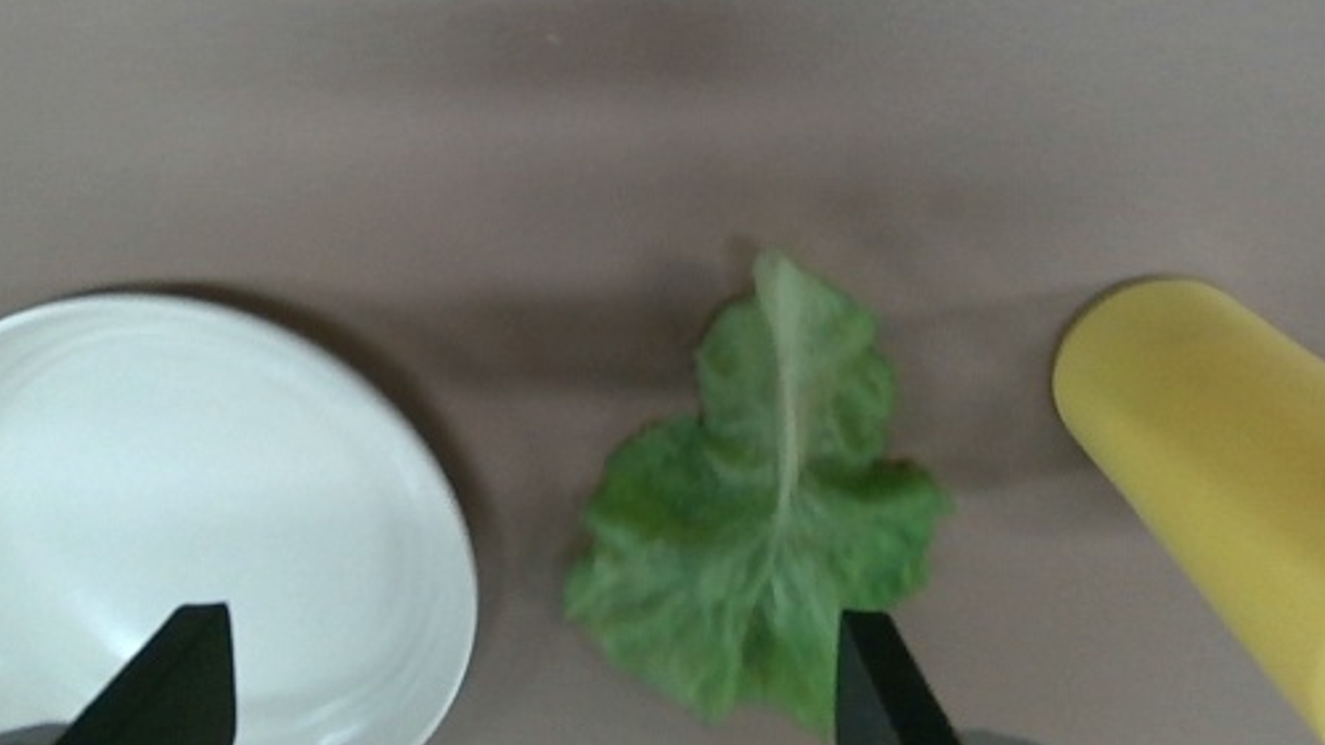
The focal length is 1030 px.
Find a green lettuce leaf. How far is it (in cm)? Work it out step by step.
Pixel: (745, 523)
Edges: (650, 428), (907, 592)
Span in pixels = √((907 - 650)² + (592 - 428)²) = 305 px
Actual span ≈ 10.2 cm
Distance = focal length · actual span / span in pixels = 1030 · 10.2 / 305 = 34.4 cm
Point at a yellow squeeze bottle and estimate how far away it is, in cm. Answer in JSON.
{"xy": [1291, 491], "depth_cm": 21.9}
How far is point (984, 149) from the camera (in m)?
0.30
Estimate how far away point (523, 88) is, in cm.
30.1
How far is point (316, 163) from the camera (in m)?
0.31
